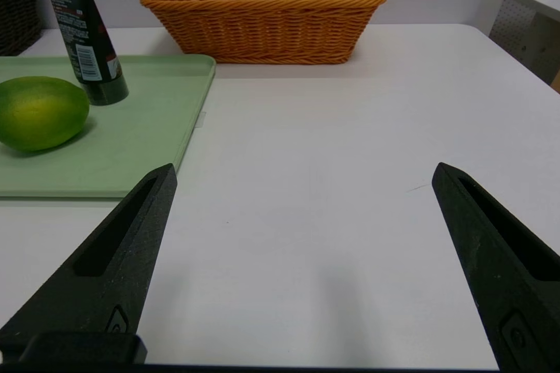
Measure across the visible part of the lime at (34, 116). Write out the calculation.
True span ≈ 6.4 cm
Opposite edges: (34, 76), (34, 151)
Span in the image = 151 - 76 = 75 px
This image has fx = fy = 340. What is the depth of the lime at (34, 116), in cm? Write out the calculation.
Depth = focal length * true span / span in the image = 340 * 6.4 / 75 = 29.0 cm
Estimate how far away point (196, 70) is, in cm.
43.3
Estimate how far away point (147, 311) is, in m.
0.196
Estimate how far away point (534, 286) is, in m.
0.069
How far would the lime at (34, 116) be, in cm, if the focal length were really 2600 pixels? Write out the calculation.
Depth = focal length * true span / span in the image = 2600 * 6.4 / 75 = 221.9 cm
